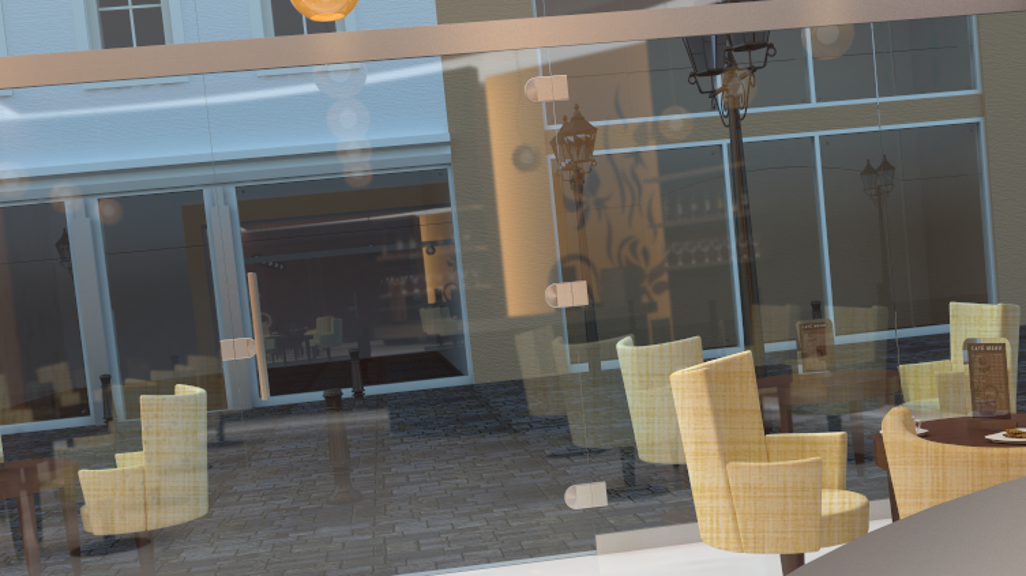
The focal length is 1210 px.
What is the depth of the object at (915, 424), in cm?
444.1
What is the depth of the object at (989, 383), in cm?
438.4
